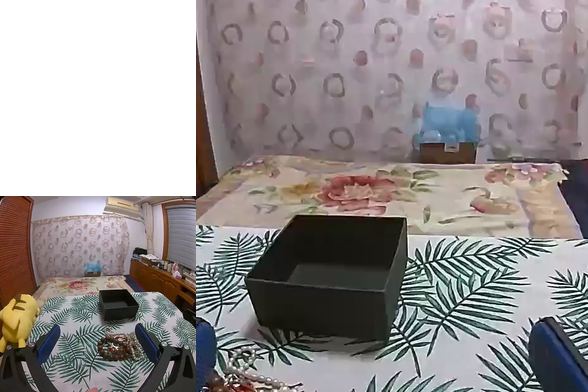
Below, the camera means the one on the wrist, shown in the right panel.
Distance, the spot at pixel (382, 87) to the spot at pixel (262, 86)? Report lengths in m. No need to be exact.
0.74 metres.
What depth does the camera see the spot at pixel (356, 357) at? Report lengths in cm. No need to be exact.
30 centimetres.
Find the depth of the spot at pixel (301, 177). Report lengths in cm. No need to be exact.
148 centimetres.
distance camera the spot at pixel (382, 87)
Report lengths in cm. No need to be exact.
217 centimetres.
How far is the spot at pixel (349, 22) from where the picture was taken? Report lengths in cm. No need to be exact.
204 centimetres.
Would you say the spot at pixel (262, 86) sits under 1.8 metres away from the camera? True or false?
False.
